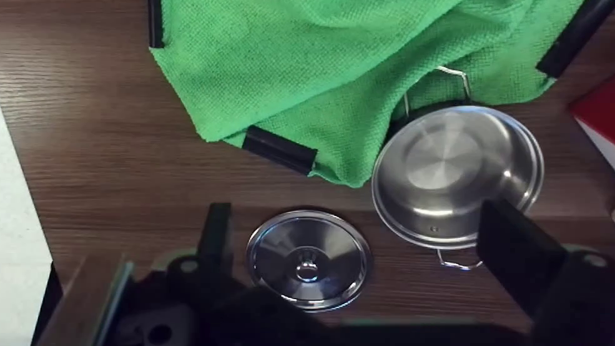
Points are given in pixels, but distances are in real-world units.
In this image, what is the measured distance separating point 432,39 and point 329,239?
14.8 centimetres

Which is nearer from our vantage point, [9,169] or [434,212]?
[434,212]

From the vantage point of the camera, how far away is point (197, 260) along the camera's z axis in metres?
0.116

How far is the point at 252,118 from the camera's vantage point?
28.7 centimetres

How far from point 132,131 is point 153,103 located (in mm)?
27

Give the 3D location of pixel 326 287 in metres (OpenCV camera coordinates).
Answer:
(0.014, 0.086, 0.346)

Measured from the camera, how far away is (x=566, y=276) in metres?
0.110

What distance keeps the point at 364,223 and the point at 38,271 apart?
130.5cm

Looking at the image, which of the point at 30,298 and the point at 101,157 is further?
the point at 30,298

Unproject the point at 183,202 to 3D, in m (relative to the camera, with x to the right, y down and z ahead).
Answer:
(-0.089, 0.021, 0.324)

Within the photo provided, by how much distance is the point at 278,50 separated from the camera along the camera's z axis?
265mm

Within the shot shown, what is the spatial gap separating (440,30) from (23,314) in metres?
1.575

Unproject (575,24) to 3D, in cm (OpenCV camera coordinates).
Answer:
(14.4, -8.0, 25.6)

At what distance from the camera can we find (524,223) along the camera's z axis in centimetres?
14.2

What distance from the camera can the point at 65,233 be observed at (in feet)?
1.141

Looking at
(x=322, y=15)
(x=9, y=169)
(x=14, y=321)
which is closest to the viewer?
(x=322, y=15)

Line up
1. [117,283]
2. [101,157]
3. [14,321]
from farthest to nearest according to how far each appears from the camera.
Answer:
[14,321] > [101,157] > [117,283]

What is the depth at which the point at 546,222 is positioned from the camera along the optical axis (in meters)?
0.313

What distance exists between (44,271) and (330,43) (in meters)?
1.350

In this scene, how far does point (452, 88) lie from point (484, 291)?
0.159 m

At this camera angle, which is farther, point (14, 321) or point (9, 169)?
point (14, 321)

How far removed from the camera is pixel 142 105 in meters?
0.290

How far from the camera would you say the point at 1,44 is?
278mm
